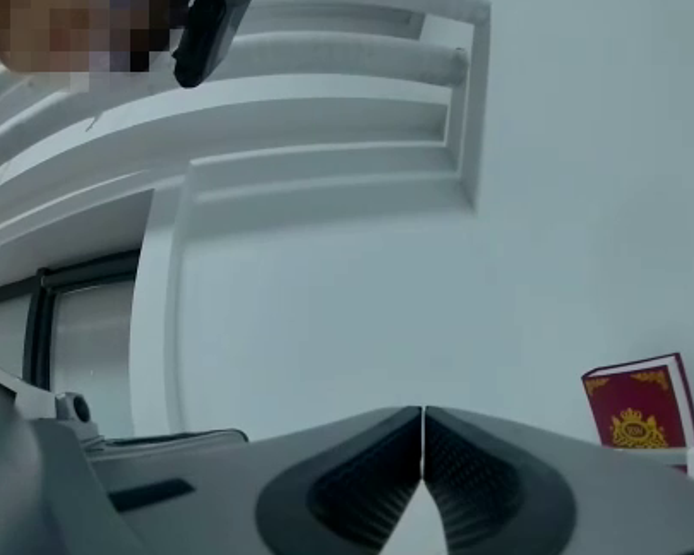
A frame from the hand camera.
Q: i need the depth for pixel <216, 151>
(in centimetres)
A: I'd say 82.2 centimetres.
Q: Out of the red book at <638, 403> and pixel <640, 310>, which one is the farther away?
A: Pixel <640, 310>.
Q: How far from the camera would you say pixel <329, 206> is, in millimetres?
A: 748 millimetres, roughly.
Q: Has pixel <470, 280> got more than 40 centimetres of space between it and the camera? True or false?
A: true
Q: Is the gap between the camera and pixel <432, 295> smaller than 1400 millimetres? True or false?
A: true
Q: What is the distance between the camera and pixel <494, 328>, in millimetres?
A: 609 millimetres from the camera.
